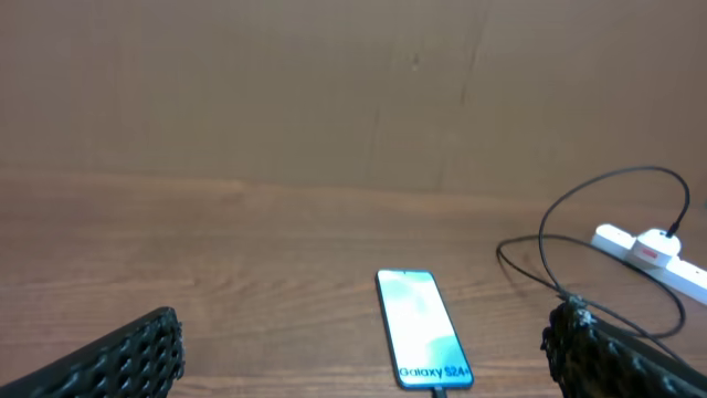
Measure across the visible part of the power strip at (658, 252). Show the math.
True size ≈ 5.9 cm
Endpoints: (648, 272), (667, 237)
Size in pixels = √((667 - 648)² + (272 - 237)²) = 40 px
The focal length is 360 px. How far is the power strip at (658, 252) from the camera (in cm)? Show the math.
Distance from the camera = focal length · true size / size in pixels = 360 · 5.9 / 40 = 53.1 cm
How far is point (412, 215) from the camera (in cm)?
61.4
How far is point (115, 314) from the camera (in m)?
0.36
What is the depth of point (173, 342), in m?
0.09
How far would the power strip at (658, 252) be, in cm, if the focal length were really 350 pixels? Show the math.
Distance from the camera = focal length · true size / size in pixels = 350 · 5.9 / 40 = 51.6 cm
